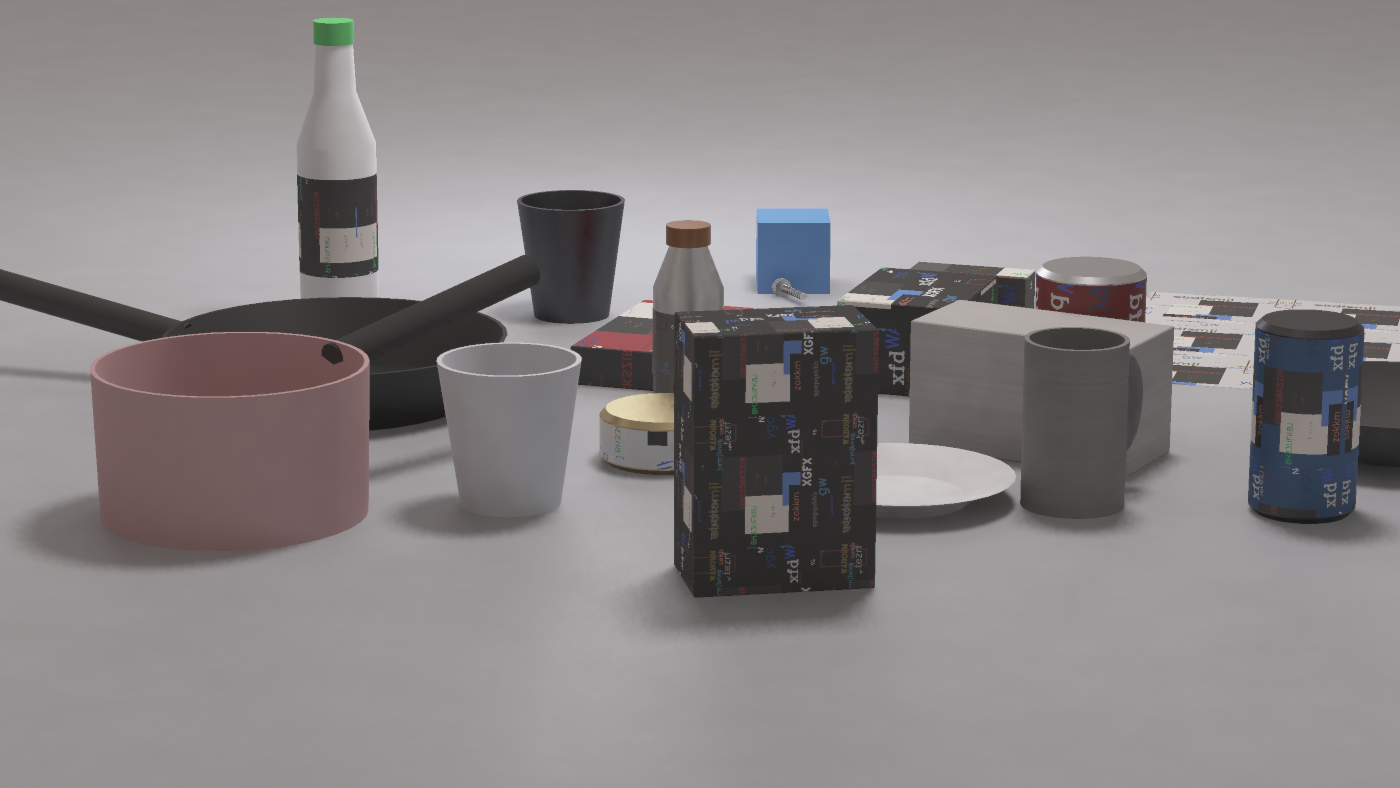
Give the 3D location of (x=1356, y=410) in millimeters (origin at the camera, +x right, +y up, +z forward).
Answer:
(402, -10, 2119)

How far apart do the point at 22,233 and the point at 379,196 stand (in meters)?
0.337

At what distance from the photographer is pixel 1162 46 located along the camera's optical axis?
13.232ft

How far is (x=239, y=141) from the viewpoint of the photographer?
11.184ft

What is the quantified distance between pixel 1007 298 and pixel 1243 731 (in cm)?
79.4

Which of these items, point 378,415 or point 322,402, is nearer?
point 322,402

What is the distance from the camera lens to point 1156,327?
2.261 m

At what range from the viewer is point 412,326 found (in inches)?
87.01

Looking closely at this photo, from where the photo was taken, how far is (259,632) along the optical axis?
1915mm

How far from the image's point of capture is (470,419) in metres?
2.118

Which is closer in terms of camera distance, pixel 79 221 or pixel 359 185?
pixel 359 185

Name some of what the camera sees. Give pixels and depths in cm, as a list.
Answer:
- mug (1077,421): 212.0 cm
- pot (254,442): 205.0 cm

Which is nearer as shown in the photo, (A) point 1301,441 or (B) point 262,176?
(A) point 1301,441

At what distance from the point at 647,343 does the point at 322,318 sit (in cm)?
24.5

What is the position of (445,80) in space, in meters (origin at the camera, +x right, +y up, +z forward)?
(-0.278, 0.342, 3.778)

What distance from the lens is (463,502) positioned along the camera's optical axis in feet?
7.057

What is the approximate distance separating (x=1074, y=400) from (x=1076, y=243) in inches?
33.09

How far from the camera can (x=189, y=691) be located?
181.9 cm
